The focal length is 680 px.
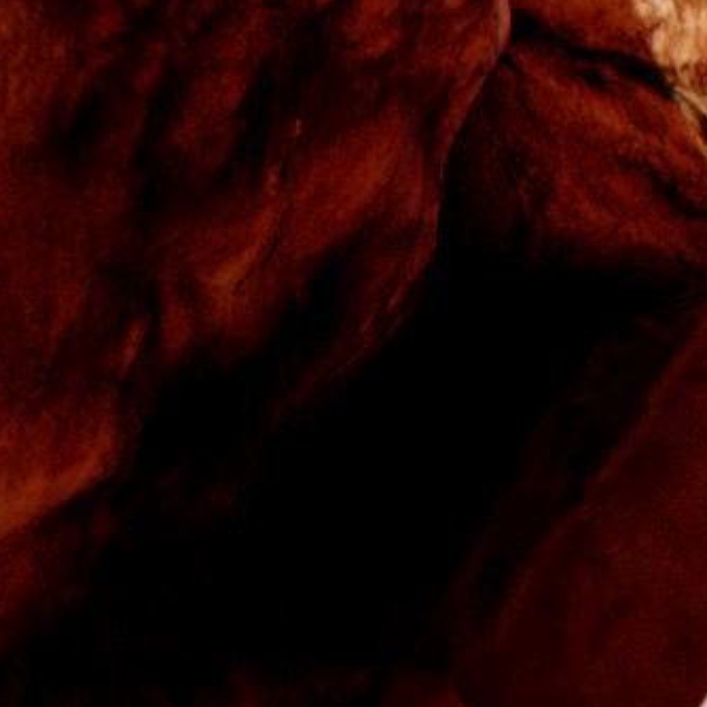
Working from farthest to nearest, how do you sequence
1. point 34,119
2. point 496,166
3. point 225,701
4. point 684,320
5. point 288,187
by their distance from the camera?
1. point 496,166
2. point 684,320
3. point 288,187
4. point 225,701
5. point 34,119

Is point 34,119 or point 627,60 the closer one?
point 34,119

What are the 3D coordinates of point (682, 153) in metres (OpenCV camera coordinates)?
(3.76, -2.35, 7.80)

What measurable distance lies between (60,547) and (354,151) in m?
2.64

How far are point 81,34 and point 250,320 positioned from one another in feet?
5.68

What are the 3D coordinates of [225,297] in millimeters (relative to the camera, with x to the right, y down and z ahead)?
(-698, -323, 3611)

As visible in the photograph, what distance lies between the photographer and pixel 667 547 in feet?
15.9

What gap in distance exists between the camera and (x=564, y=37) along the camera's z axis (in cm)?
750

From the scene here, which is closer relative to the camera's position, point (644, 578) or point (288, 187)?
point (288, 187)

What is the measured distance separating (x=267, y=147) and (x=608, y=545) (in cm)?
355

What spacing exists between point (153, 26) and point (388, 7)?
1.67m

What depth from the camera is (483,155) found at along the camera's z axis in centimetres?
731

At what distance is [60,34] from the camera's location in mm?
2524

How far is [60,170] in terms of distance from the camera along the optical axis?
8.71ft

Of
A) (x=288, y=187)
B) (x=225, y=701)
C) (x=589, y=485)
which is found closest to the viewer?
(x=225, y=701)

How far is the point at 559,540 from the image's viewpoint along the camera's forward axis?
16.5 ft

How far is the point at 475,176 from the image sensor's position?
7442 mm

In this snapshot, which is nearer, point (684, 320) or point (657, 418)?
point (657, 418)

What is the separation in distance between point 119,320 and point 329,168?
155cm

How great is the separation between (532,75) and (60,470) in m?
6.50

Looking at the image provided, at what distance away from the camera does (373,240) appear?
14.7 ft

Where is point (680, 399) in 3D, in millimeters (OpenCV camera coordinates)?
(2610, 318, 5690)

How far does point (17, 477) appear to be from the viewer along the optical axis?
2.58 m
